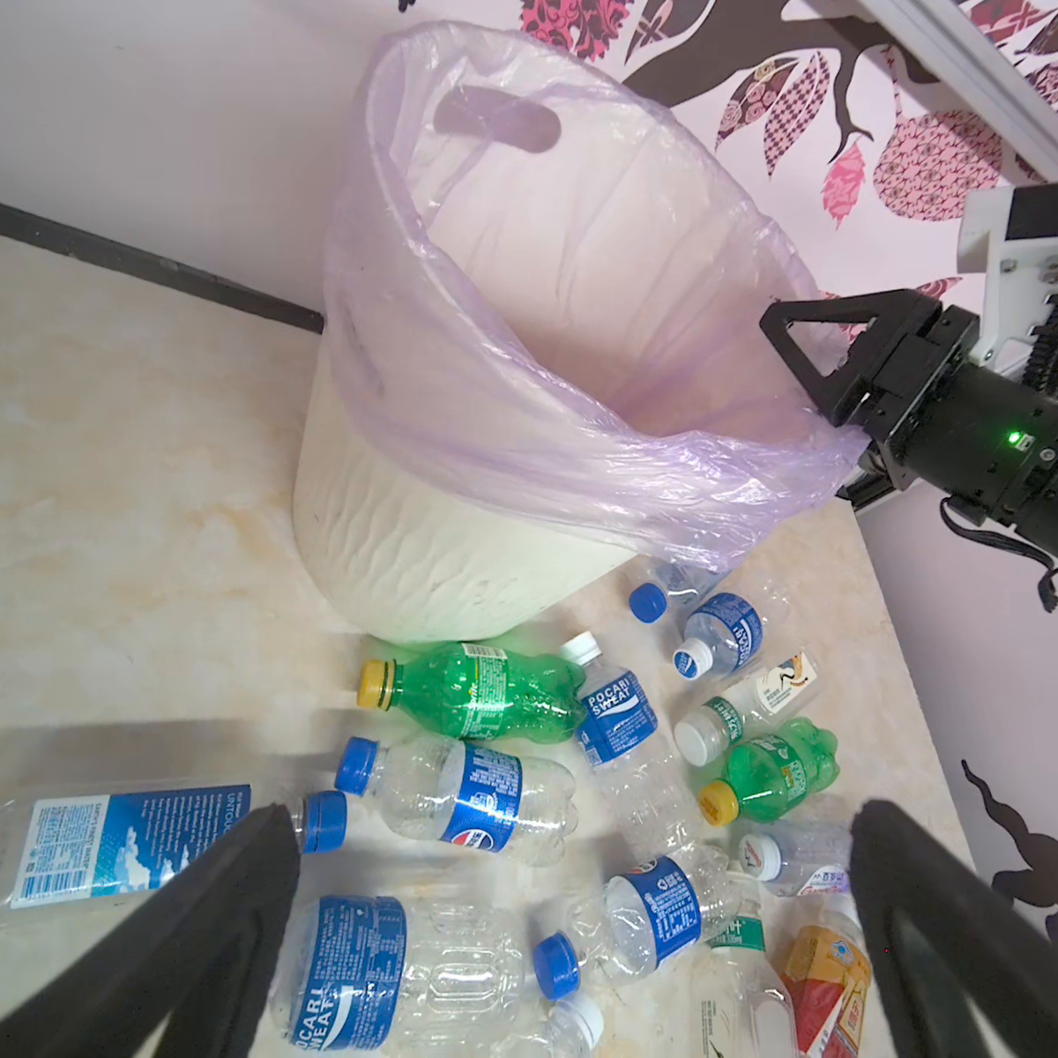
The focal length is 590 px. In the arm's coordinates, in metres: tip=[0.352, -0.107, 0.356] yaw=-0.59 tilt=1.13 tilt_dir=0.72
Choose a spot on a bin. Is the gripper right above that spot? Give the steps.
Bin: pixel (410, 532)
Where the gripper would land: (270, 914)
Offset right in the picture ≈ 0.007 m
Offset up in the picture ≈ 0.151 m
Picture right, in the arm's axes = (cos(yaw), sin(yaw)) = (cos(-0.59), sin(-0.59)) = (0.831, -0.556)
Picture up, in the arm's axes = (-sin(yaw), cos(yaw)) = (0.556, 0.831)
Move = offset right · picture right + offset up · picture up = 0.007 · (0.831, -0.556) + 0.151 · (0.556, 0.831) = (0.090, 0.122) m
Target = tip + move = (0.352, -0.107) + (0.090, 0.122) = (0.442, 0.015) m
Length of the move = √(0.090² + 0.122²) = 0.152 m
Lined up (within 0.02 m)? 0.152 ≥ 0.02, so no
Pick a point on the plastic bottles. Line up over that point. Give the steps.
Plastic bottles: pixel (473, 796)
Where the gripper would land: (270, 914)
Offset right in the picture ≈ 0.096 m
Offset up in the picture ≈ 0.056 m
Picture right, in the arm's axes = (cos(yaw), sin(yaw)) = (cos(-0.59), sin(-0.59)) = (0.831, -0.556)
Picture up, in the arm's axes = (-sin(yaw), cos(yaw)) = (0.556, 0.831)
Move = offset right · picture right + offset up · picture up = 0.096 · (0.831, -0.556) + 0.056 · (0.556, 0.831) = (0.111, -0.007) m
Target = tip + move = (0.352, -0.107) + (0.111, -0.007) = (0.463, -0.114) m
Length of the move = √(0.111² + (-0.007)²) = 0.111 m
Already lined up (within 0.02 m)? 0.111 ≥ 0.02, so no
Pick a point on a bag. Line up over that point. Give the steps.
Bag: pixel (628, 439)
Where the gripper would land: (270, 914)
Offset right in the picture ≈ 0.050 m
Offset up in the picture ≈ 0.127 m
Picture right, in the arm's axes = (cos(yaw), sin(yaw)) = (cos(-0.59), sin(-0.59)) = (0.831, -0.556)
Picture up, in the arm's axes = (-sin(yaw), cos(yaw)) = (0.556, 0.831)
Move = offset right · picture right + offset up · picture up = 0.050 · (0.831, -0.556) + 0.127 · (0.556, 0.831) = (0.112, 0.078) m
Target = tip + move = (0.352, -0.107) + (0.112, 0.078) = (0.464, -0.029) m
Length of the move = √(0.112² + 0.078²) = 0.136 m
Already lined up (within 0.02 m)? 0.136 ≥ 0.02, so no
